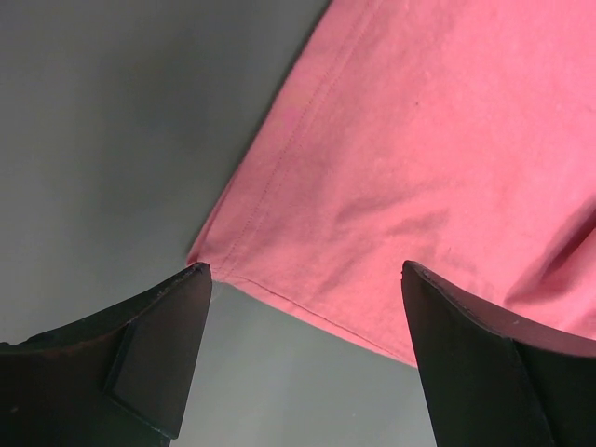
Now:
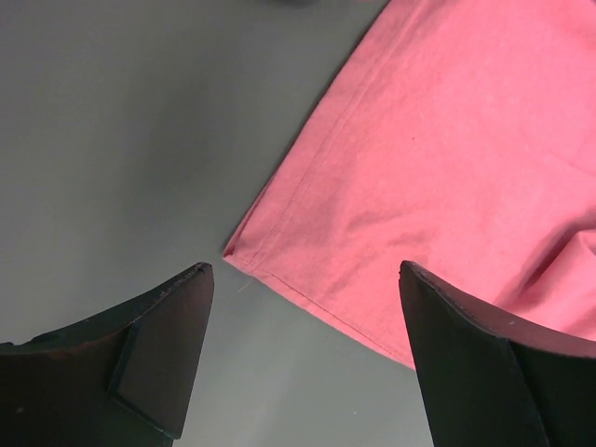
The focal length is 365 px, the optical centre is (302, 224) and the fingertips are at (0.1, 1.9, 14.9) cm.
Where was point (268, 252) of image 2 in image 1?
[241, 255]
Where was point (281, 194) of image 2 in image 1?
[253, 184]
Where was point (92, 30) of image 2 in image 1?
out of view
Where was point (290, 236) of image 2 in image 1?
[267, 233]
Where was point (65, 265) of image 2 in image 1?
out of view
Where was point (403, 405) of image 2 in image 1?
[407, 405]
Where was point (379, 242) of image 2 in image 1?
[376, 232]
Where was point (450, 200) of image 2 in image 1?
[462, 177]
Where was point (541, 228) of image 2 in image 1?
[571, 202]
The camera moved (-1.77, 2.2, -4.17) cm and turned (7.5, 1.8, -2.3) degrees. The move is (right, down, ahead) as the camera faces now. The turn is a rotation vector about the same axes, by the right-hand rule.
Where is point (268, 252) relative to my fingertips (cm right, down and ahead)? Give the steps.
Same point in image 1: (241, 255)
Lens distortion: small
With the camera's turn undone = (241, 255) rotated by (-7.5, -1.8, 2.3) degrees = (226, 301)
Parallax in y = 301 - 252 = 49 px
Pixels from centre = 301 - 224 = 77 px
Depth = (focal length · move down - pixels from centre · move ahead) / parallax = (365 · 2.2 - 77 · (-4.17)) / 49 = (803 - (-321.09)) / 49 = 1124.09 / 49 = 22.9 cm
Right of the camera = (x - centre x) · depth / focal length = (268 - 302) · 22.9 / 365 = -2.1 cm
Down from the camera = (y - centre y) · depth / focal length = (252 - 224) · 22.9 / 365 = 1.8 cm
Offset = (right, down, depth) - fingertips = (-2.1, 1.8, 22.9) - (0.1, 1.9, 14.9) = (-2.2, -0.1, 8.0) cm
Between the fingers? no
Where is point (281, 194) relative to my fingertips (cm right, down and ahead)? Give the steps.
Same point in image 1: (253, 184)
Lens distortion: small
With the camera's turn undone = (253, 184) rotated by (-7.5, -1.8, 2.3) degrees = (242, 230)
Parallax in x = 242 - 281 = -39 px
Pixels from centre = 242 - 302 = -60 px
Depth = (focal length · move right - pixels from centre · move ahead) / parallax = (365 · (-1.77) - (-60) · (-4.17)) / (-39) = (-646.05 - 250.2) / (-39) = -896.25 / (-39) = 23.0 cm
Right of the camera = (x - centre x) · depth / focal length = (281 - 302) · 23.0 / 365 = -1.3 cm
Down from the camera = (y - centre y) · depth / focal length = (194 - 224) · 23.0 / 365 = -1.9 cm
Offset = (right, down, depth) - fingertips = (-1.3, -1.9, 23.0) - (0.1, 1.9, 14.9) = (-1.4, -3.8, 8.1) cm
Between the fingers? no
